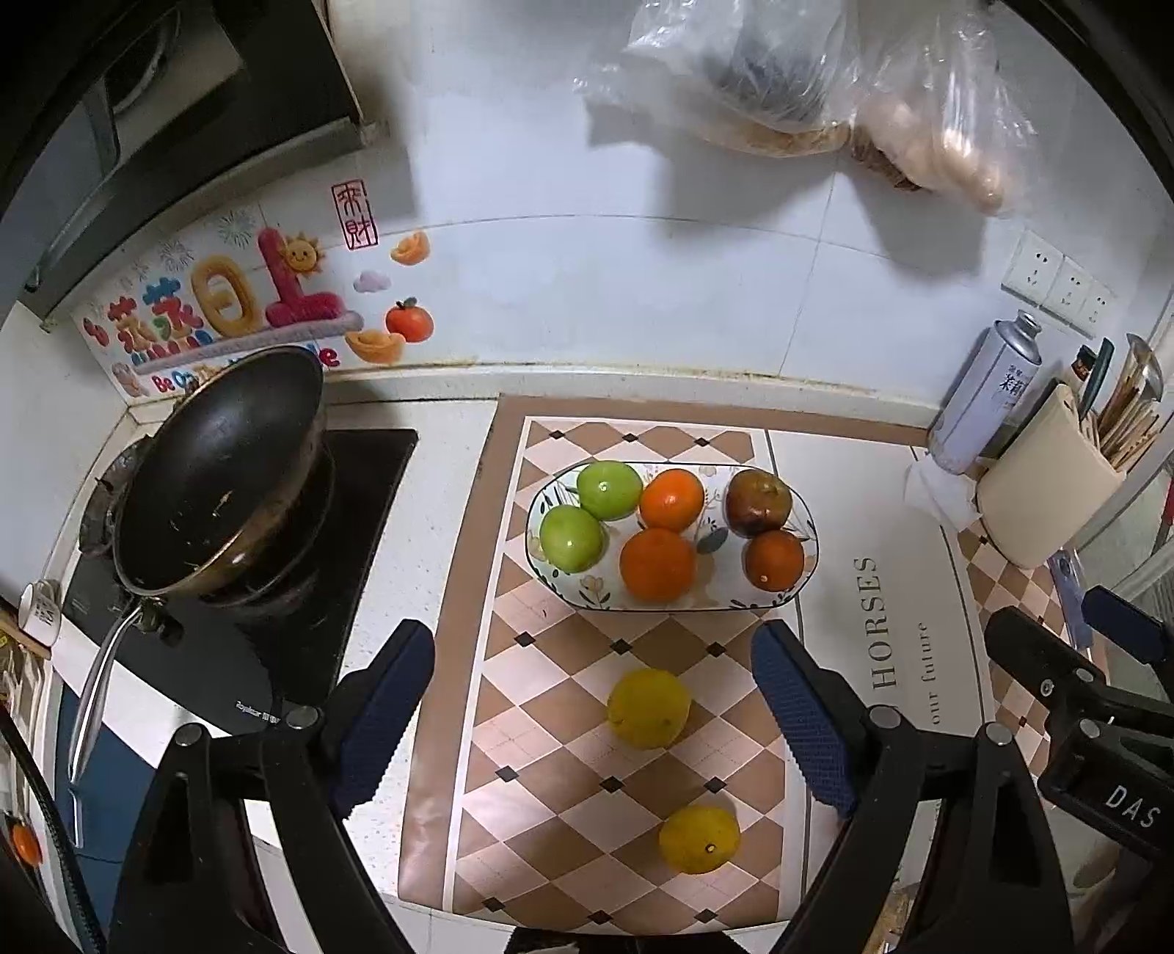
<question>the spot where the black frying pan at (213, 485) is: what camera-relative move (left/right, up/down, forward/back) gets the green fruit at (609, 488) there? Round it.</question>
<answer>Left: 47 cm; up: 1 cm; forward: 0 cm.</answer>
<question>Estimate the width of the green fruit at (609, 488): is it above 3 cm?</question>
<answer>Yes.</answer>
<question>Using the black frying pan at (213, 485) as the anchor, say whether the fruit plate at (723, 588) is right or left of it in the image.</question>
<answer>Right.</answer>
